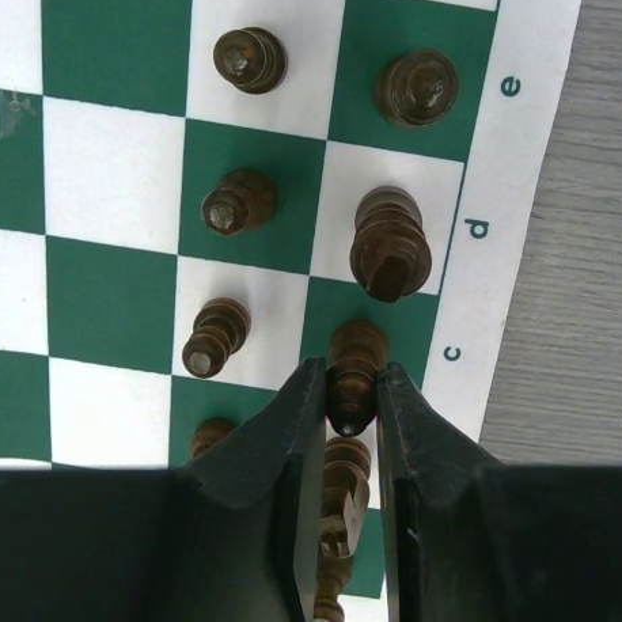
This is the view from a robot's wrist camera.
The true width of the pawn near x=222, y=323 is 1.3cm.
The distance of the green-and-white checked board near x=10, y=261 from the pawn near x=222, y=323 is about 6.4cm.
